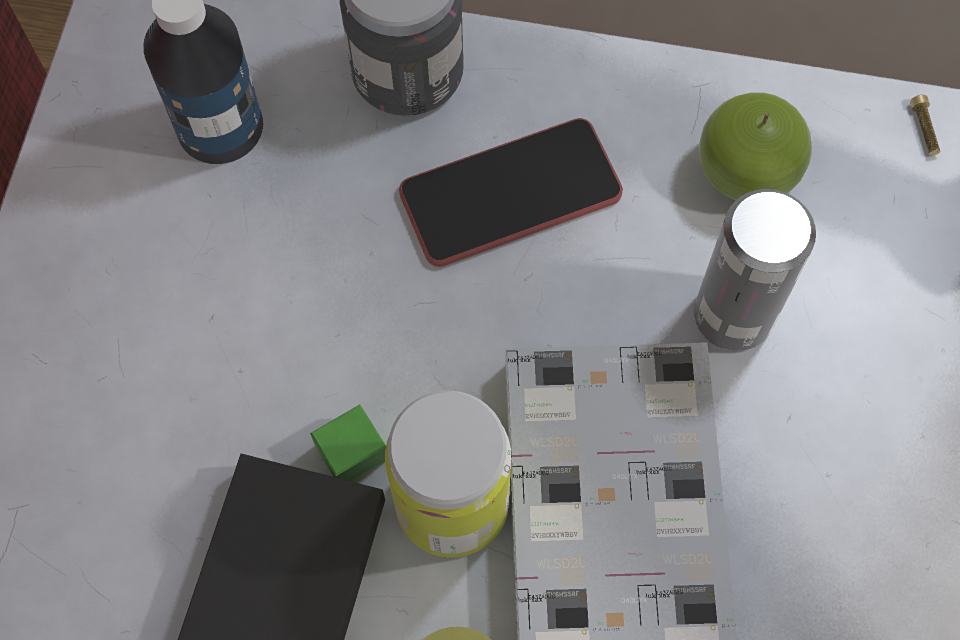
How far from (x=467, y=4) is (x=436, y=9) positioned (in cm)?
65.8

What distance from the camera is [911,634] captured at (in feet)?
2.791

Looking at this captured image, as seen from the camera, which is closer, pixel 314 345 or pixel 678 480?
pixel 678 480

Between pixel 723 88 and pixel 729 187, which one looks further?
pixel 723 88

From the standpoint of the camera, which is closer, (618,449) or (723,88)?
(618,449)

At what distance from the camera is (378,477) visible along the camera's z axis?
88.9 cm

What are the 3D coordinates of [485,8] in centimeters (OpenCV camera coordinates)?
(0.6, -33.9, 153.0)

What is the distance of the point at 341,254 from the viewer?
0.948 meters

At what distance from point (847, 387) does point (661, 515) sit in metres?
0.161

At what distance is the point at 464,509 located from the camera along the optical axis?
0.771 meters

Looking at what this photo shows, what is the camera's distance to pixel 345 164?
0.974 meters

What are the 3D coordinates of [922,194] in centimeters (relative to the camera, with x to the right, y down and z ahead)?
(30.3, -8.6, 96.3)

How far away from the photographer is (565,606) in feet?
2.714

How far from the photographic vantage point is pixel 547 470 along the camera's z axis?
85.9cm

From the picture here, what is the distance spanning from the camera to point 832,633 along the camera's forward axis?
85.1 cm

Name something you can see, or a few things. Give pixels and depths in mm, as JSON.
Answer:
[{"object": "phone", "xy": [510, 192], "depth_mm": 956}, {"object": "jar", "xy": [449, 473], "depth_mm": 761}]

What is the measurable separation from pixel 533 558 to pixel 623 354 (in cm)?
14.2

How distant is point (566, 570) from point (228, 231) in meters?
0.327
